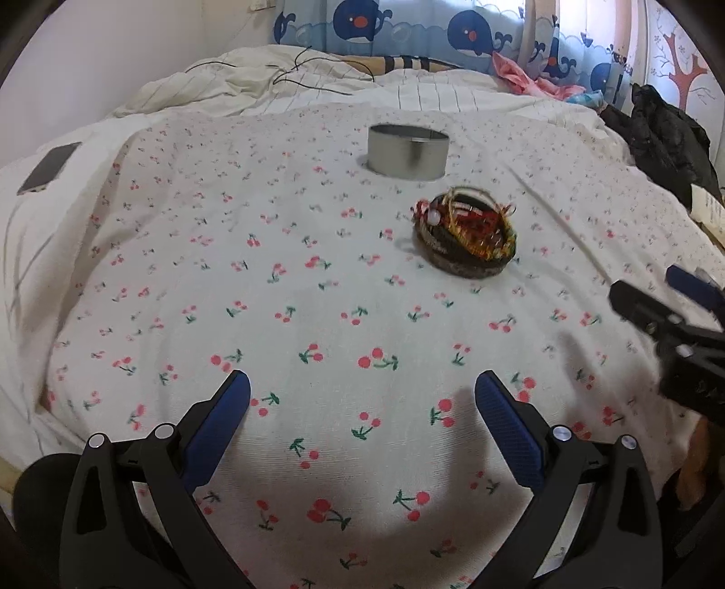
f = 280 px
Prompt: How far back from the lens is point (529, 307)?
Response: approximately 16.2 centimetres

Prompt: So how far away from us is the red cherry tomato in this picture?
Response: not in the image

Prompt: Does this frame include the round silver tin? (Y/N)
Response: Y

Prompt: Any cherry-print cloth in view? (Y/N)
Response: Y

